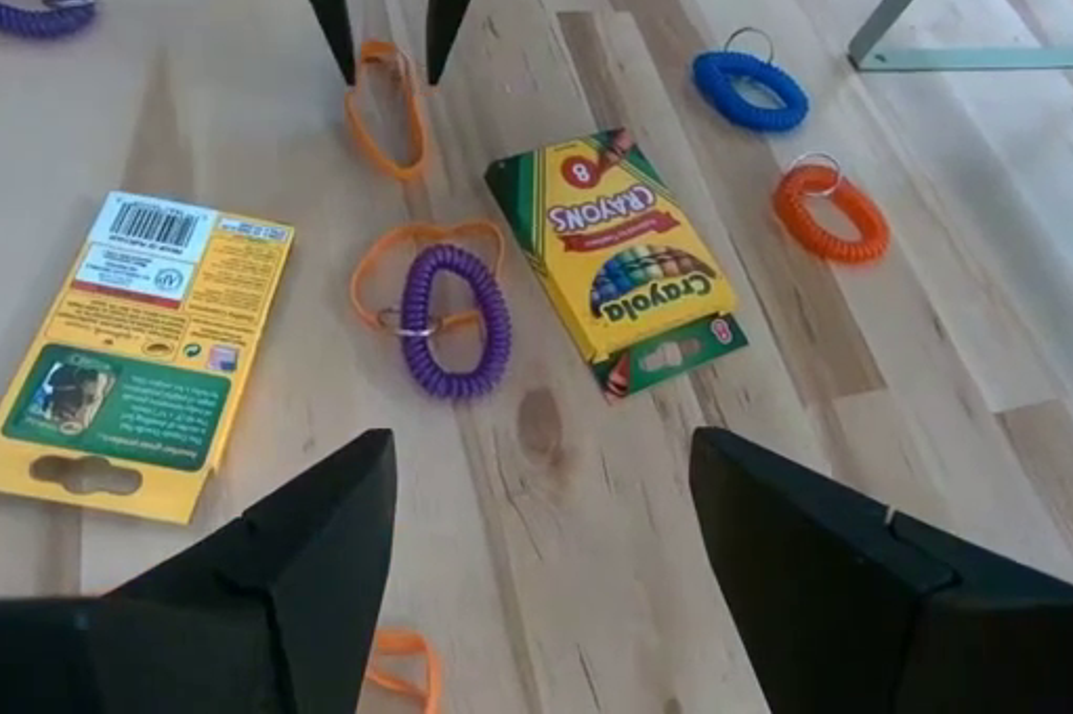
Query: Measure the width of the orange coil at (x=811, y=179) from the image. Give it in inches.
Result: Around 2.3 inches.
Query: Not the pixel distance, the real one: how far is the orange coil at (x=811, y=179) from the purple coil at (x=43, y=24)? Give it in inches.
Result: Around 13.9 inches.
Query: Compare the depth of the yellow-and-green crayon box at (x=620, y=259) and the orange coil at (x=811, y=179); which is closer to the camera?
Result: The yellow-and-green crayon box.
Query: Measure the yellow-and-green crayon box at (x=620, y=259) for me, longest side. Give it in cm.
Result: Around 11.2 centimetres.
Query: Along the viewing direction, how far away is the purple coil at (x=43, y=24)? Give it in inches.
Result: Around 11.4 inches.
